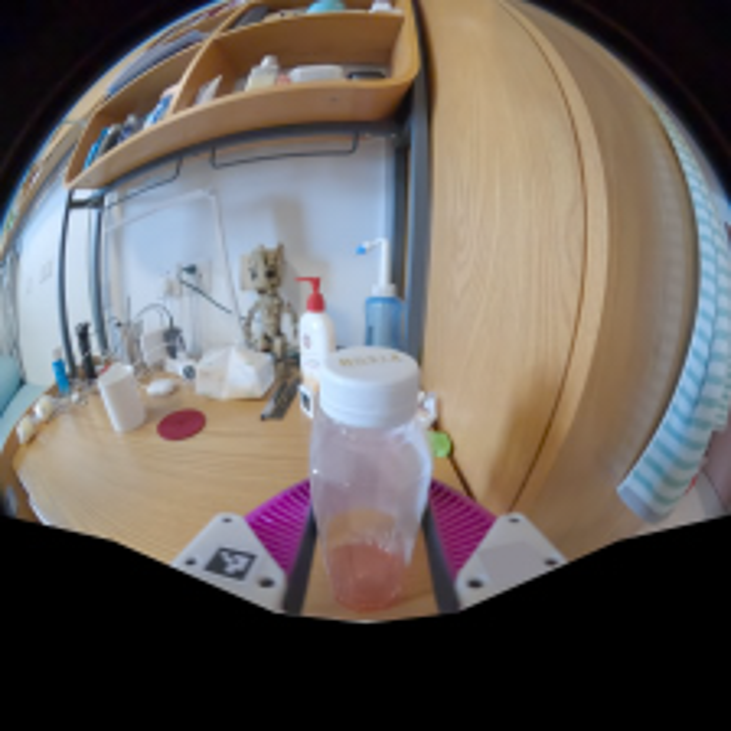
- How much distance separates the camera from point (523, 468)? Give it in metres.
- Relative to the camera, point (523, 468) sits at a depth of 0.191 m.
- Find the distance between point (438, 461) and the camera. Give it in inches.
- Point (438, 461) sits 12.9 in from the camera.
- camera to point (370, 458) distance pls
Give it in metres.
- The range from the camera to point (370, 458) is 0.095 m.
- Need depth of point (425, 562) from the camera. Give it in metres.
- The z-distance from the camera to point (425, 562) is 0.197 m.
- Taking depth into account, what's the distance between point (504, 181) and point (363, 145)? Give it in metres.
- A straight line from point (504, 181) to point (363, 145) would be 0.464 m long.
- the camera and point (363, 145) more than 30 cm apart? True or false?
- True
